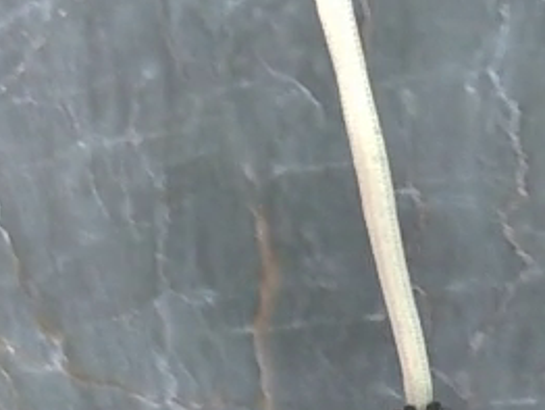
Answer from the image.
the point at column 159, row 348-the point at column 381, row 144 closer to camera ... The point at column 381, row 144.
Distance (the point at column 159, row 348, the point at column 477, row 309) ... 9 cm.
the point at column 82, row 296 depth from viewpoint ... 24 cm.
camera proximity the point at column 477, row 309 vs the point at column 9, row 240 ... The point at column 477, row 309.
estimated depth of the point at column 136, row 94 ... 22 cm.
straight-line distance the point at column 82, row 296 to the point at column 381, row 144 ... 10 cm.
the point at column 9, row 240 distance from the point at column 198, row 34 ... 8 cm.
